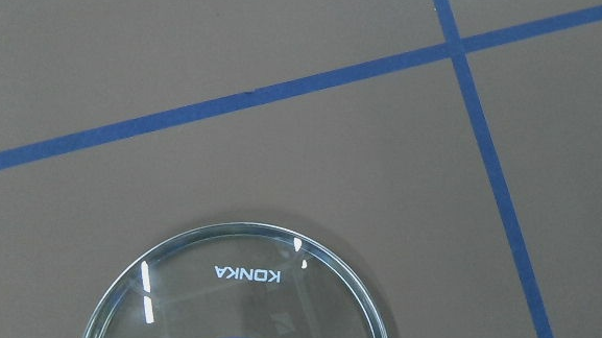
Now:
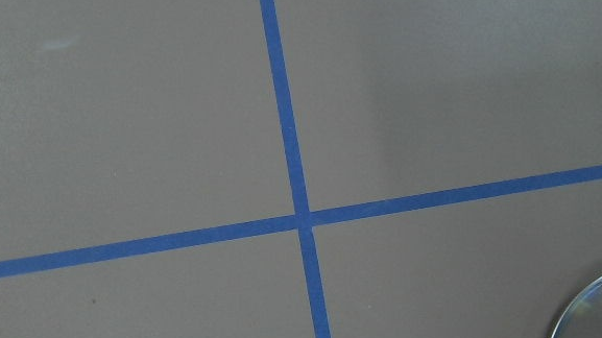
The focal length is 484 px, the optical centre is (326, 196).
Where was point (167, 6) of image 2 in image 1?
out of view
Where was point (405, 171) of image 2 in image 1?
out of view
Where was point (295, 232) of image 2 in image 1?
out of view
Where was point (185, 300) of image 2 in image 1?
out of view
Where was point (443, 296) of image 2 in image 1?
out of view
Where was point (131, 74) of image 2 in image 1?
out of view
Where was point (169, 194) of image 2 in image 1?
out of view
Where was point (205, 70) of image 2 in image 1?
out of view
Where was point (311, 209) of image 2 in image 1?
out of view
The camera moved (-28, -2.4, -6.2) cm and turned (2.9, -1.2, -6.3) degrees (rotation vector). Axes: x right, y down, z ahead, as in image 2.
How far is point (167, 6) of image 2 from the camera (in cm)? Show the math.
In image 1: out of view, so can't triangulate
Estimated depth ≈ 33.6 cm
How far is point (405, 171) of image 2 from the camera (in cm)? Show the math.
In image 1: out of view, so can't triangulate
Estimated depth ≈ 34.0 cm
